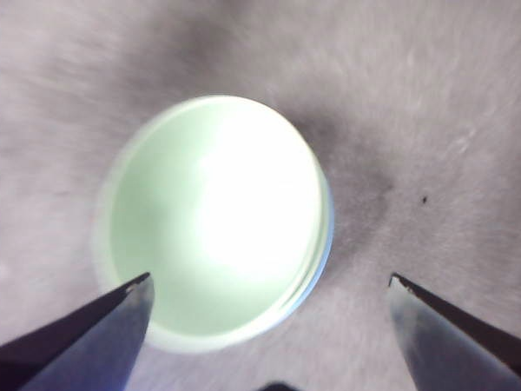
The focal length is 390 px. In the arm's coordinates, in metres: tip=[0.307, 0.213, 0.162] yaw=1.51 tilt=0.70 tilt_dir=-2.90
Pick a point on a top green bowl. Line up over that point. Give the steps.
Top green bowl: pixel (217, 217)
Spot straight below the gripper: (321, 304)
Offset right in the picture ≈ -0.075 m
Offset up in the picture ≈ 0.064 m
Picture right, in the arm's axes = (cos(yaw), sin(yaw)) = (cos(1.51), sin(1.51)) = (0.061, 0.998)
Picture up, in the arm's axes = (-sin(yaw), cos(yaw)) = (-0.998, 0.061)
Move = offset right × picture right + offset up × picture up = -0.075 × (0.061, 0.998) + 0.064 × (-0.998, 0.061) = (-0.068, -0.071) m
New position = tip + move = (0.307, 0.213) + (-0.068, -0.071) = (0.239, 0.142) m
Length of the move = √((-0.068)² + (-0.071)²) = 0.098 m
Lined up to begin with (within 0.02 m)? 0.098 ≥ 0.02, so no
